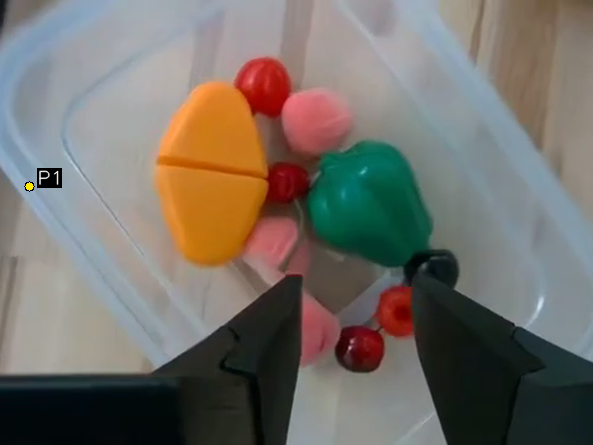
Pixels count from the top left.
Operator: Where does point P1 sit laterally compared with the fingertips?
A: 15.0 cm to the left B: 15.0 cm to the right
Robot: A
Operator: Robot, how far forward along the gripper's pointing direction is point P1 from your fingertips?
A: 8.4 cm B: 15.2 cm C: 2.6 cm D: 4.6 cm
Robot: A
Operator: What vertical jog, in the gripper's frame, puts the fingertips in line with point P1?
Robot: 1.0 cm up
